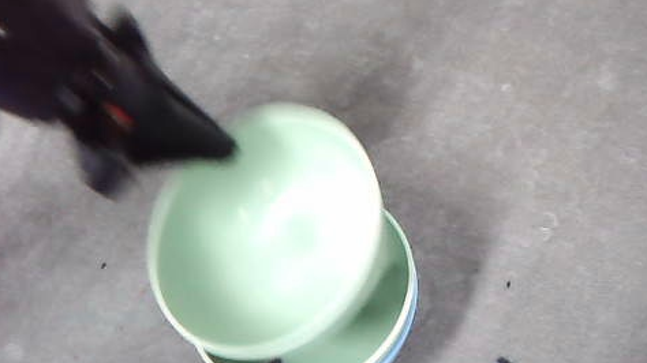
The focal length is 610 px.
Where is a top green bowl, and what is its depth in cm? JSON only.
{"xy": [265, 234], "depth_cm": 36.4}
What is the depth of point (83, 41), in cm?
28.2
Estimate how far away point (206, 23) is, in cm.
56.1
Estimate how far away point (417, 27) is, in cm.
52.2
